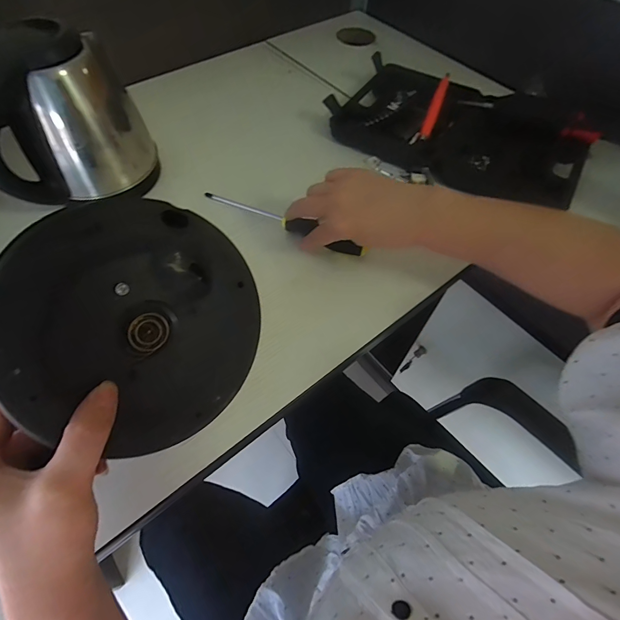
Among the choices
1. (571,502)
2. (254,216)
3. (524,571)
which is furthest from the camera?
(254,216)

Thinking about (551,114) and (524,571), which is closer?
(524,571)

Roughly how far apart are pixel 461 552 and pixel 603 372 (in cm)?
16.4

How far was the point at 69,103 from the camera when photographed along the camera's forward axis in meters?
0.381

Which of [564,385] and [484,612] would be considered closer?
[484,612]

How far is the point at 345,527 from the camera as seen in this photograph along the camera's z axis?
46.4 cm

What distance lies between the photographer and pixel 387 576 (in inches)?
9.19

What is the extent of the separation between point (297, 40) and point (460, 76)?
1.065ft

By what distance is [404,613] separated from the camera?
21.4cm

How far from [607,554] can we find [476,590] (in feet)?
0.229

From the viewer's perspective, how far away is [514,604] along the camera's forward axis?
190 millimetres

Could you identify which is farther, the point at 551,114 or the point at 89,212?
the point at 551,114

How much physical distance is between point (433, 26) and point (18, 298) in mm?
877

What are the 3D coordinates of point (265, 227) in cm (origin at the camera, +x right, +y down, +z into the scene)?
(-5.5, -10.2, 44.5)

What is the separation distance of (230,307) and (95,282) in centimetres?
8.2

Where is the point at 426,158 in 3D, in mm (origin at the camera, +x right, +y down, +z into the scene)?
(161, -209, 499)

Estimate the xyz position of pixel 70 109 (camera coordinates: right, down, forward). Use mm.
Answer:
(-257, -214, 384)

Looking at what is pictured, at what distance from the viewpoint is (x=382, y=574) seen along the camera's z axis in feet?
0.774

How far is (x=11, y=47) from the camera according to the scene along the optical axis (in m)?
0.323

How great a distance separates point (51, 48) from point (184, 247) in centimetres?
31.0

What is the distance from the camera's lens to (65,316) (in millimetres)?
186

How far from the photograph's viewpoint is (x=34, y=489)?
0.175 meters

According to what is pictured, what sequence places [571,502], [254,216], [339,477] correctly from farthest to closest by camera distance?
[339,477] → [254,216] → [571,502]
